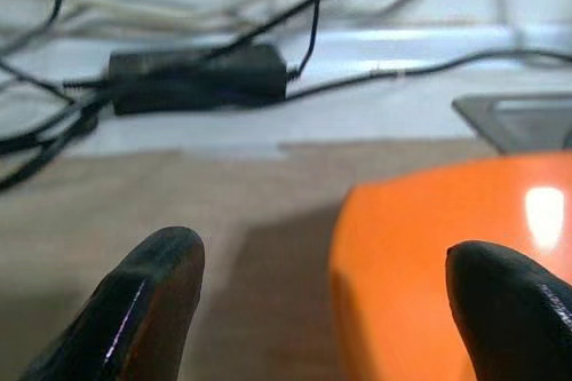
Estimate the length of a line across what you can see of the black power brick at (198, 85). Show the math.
True size ≈ 4.8 cm
Endpoints: (196, 49), (200, 109)
Size in pixels = √((200 − 196)² + (109 − 49)²) = 60 px
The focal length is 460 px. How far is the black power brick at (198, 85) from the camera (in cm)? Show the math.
Depth = focal length × true size / size in pixels = 460 × 4.8 / 60 = 36.8 cm
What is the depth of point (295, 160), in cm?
30.0
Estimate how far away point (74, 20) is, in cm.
35.2
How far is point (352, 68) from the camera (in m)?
0.40
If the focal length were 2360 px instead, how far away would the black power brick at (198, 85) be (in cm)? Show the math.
Depth = focal length × true size / size in pixels = 2360 × 4.8 / 60 = 188.8 cm
